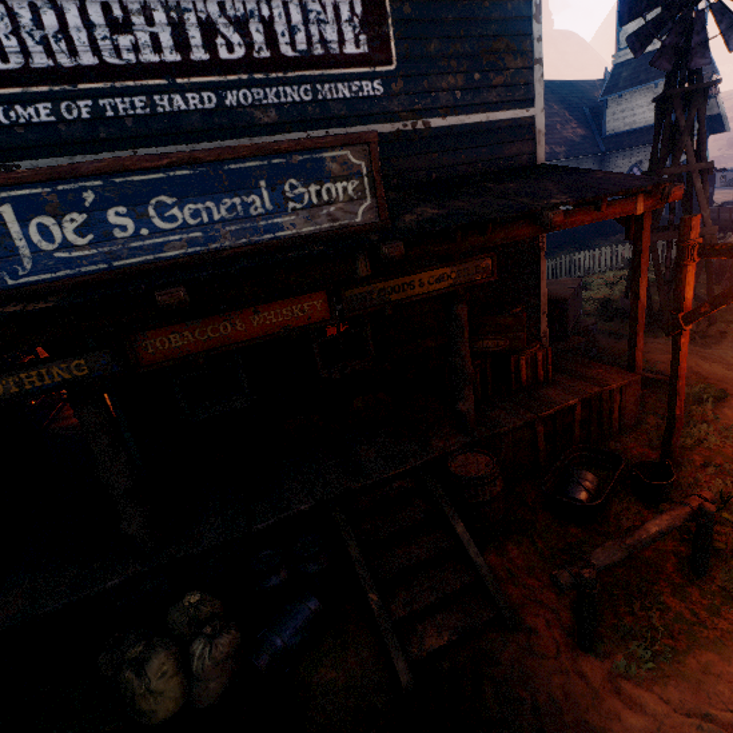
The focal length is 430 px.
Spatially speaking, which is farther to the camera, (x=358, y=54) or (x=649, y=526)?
(x=358, y=54)

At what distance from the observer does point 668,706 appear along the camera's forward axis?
332cm

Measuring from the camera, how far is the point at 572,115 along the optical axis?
27431 millimetres

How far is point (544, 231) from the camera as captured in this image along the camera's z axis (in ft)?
16.4

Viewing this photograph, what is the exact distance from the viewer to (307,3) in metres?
5.34

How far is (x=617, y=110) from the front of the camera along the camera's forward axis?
25166 millimetres

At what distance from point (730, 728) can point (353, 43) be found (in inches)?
313

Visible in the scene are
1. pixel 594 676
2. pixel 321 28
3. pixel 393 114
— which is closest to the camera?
pixel 594 676

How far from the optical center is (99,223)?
3.47m

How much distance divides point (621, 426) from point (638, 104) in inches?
1031

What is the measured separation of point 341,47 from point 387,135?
1.18m

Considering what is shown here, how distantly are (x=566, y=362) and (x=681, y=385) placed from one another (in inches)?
82.5

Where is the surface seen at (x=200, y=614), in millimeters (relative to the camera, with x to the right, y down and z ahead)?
(-1660, 2501, 4310)

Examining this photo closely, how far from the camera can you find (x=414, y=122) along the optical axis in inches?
243

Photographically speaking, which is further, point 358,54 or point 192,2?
point 358,54

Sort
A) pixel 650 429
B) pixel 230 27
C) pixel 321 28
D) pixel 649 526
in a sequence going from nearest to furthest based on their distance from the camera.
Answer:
1. pixel 649 526
2. pixel 230 27
3. pixel 321 28
4. pixel 650 429

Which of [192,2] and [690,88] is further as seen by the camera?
[690,88]

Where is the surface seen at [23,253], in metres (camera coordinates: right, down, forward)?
(-2.63, -0.87, 3.34)

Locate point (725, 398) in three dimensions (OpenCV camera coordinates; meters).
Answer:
(6.18, 0.55, 7.20)

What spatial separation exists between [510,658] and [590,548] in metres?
1.65

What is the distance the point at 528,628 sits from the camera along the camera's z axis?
4.14m

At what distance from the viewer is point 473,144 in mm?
6598

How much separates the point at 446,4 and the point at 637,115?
2526 cm
